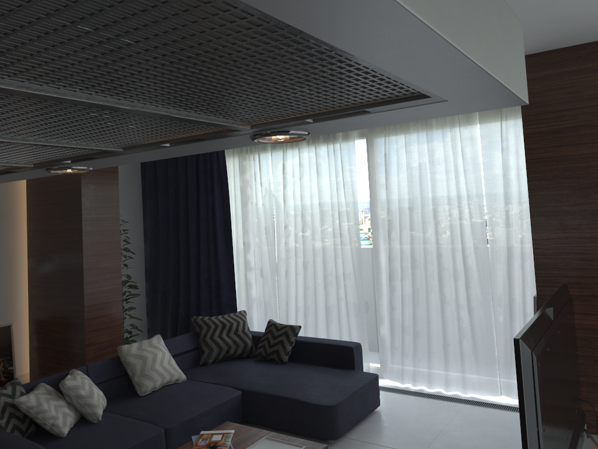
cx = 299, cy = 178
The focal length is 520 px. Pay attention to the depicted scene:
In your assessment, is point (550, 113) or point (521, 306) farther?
point (521, 306)

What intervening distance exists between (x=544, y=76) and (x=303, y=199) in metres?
3.28

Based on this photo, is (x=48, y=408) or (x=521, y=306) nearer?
(x=48, y=408)

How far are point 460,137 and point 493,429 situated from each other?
7.97ft

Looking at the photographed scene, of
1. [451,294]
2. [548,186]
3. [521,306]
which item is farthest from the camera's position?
[451,294]

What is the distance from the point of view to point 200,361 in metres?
5.07

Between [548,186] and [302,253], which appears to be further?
[302,253]

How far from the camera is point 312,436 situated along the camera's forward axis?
3909 millimetres

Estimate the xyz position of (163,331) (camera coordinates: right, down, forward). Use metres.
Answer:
(-1.81, 2.05, 6.90)

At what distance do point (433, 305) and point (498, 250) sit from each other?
0.82m

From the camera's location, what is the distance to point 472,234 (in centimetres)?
468

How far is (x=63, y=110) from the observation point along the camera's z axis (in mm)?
330

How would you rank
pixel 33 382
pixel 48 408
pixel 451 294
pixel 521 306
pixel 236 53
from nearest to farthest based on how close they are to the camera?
pixel 236 53, pixel 48 408, pixel 33 382, pixel 521 306, pixel 451 294

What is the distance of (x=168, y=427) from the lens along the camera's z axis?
362 centimetres

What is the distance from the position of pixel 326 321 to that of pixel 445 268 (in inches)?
57.7

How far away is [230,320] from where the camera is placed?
5.25 metres

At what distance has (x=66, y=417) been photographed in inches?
139

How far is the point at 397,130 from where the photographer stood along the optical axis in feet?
16.8

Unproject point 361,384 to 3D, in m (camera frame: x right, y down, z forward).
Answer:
(0.52, 1.70, 4.25)

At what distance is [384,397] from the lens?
15.6 feet

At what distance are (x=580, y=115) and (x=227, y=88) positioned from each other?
2916mm

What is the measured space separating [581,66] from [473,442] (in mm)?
2717

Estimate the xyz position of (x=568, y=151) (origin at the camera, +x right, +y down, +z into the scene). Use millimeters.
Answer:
(1453, -147, 2781)
